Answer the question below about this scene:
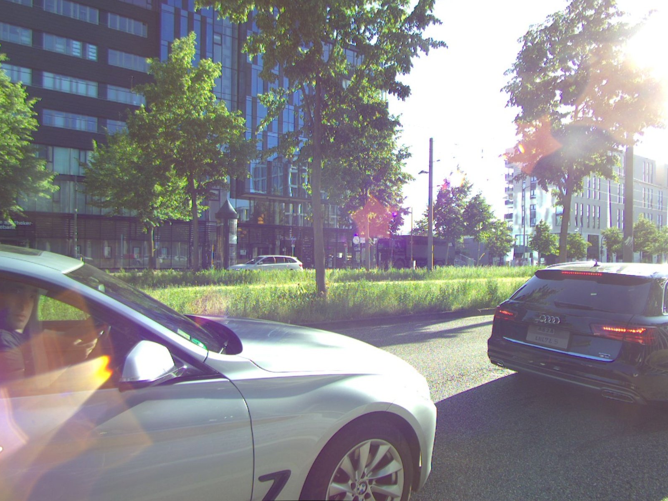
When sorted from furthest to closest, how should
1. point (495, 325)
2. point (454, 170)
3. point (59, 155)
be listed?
1. point (454, 170)
2. point (59, 155)
3. point (495, 325)

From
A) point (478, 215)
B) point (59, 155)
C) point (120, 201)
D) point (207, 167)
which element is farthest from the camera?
point (59, 155)

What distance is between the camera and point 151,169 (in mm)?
17217

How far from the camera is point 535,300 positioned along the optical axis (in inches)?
174

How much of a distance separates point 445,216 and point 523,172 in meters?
27.3

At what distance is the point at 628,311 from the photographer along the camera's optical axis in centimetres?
395

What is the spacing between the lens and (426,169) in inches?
1073

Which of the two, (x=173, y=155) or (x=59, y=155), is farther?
(x=59, y=155)

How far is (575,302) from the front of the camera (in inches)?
165

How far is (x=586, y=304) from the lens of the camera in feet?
13.4

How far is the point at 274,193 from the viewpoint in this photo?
152 feet

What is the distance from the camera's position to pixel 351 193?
2357 centimetres

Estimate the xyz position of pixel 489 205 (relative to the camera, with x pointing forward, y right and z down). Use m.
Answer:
(29.42, 10.86, -3.02)

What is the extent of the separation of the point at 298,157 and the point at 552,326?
19.5ft

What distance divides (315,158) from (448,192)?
39186 mm

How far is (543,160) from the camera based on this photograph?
44.7 feet

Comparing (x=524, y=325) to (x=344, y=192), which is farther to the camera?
(x=344, y=192)

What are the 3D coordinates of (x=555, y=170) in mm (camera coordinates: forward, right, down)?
(15742, 8198, -2849)

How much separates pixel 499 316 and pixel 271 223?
4434 cm

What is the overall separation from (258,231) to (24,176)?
30607mm

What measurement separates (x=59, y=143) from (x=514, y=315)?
142 ft

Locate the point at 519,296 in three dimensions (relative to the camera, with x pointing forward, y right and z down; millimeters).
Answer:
(4893, 2151, 509)

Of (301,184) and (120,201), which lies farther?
(120,201)
